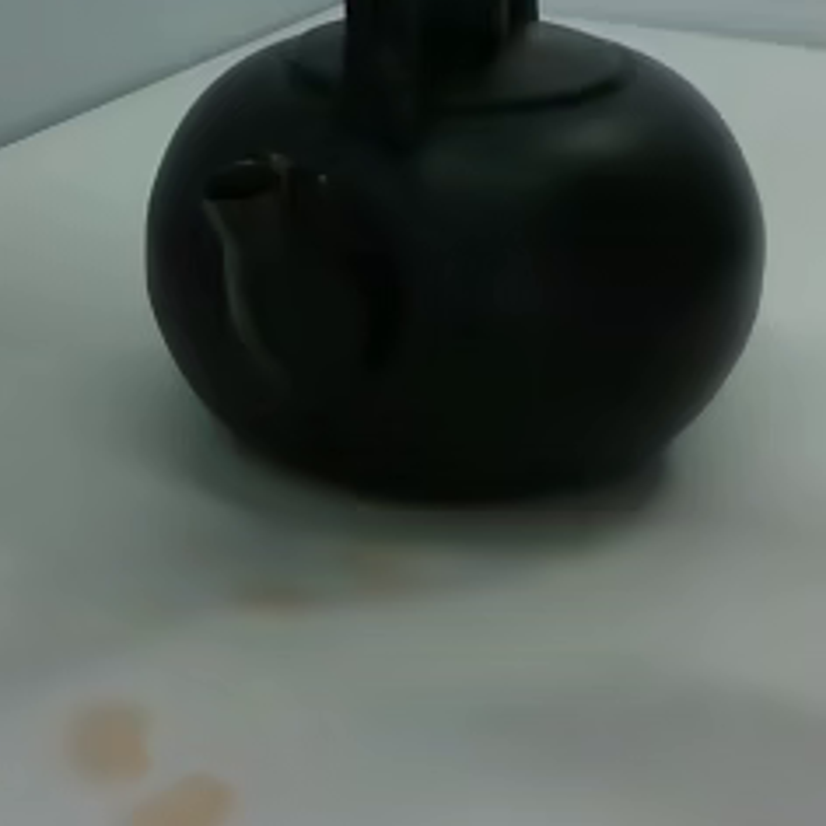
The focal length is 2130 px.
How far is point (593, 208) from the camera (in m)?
0.41
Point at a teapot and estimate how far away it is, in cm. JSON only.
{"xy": [456, 250], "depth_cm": 39.8}
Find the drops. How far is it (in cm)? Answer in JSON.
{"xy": [169, 810], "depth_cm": 35.0}
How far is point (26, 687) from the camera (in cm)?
38.6
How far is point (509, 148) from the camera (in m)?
0.41
